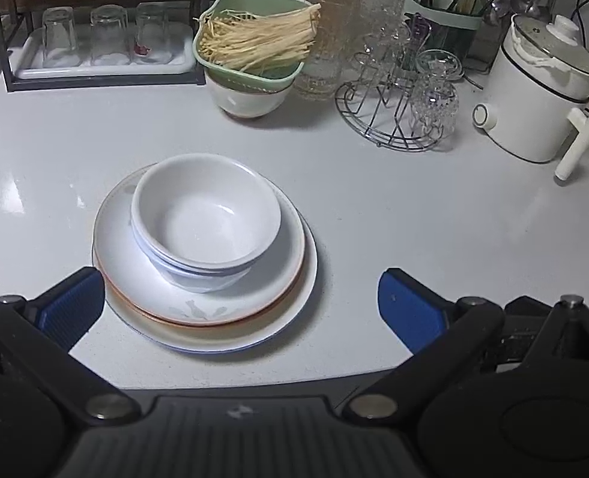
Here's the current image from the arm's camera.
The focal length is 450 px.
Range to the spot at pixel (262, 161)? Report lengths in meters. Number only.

0.534

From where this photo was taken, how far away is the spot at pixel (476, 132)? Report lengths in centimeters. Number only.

67.1

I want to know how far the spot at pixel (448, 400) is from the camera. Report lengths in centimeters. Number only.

6.5

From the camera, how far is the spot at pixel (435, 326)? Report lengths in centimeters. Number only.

11.1

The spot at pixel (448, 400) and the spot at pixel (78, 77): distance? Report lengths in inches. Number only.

24.9

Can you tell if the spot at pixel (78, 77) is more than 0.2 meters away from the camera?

Yes.

